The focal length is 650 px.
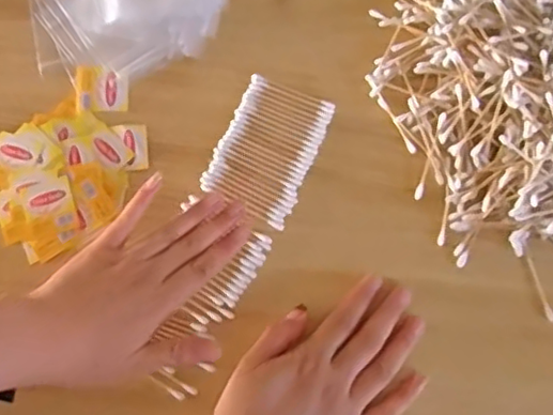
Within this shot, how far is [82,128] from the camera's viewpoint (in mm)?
511

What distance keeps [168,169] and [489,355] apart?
0.898 ft

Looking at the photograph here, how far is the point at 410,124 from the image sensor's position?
536mm

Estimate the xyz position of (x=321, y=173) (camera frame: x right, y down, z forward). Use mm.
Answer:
(34, -27, 524)

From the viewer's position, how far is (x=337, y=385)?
463mm

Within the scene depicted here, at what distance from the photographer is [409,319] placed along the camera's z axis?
1.637ft

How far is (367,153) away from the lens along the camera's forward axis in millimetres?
531

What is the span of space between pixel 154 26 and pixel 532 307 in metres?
0.36

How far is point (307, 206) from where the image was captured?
0.52 metres

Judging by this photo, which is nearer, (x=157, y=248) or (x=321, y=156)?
(x=157, y=248)

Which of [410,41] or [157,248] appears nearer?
[157,248]

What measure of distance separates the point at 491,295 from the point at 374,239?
0.09 metres

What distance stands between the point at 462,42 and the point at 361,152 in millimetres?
119

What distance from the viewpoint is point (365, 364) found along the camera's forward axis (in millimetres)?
473

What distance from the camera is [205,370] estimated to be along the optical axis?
475mm

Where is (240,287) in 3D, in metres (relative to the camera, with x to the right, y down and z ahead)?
(-0.029, 0.060, 0.495)

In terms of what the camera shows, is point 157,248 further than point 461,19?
No

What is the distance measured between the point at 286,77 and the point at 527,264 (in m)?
0.23

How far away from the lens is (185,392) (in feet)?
1.54

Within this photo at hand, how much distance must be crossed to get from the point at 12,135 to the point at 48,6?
0.387ft

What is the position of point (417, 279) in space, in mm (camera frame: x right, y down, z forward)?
(104, 54, 513)
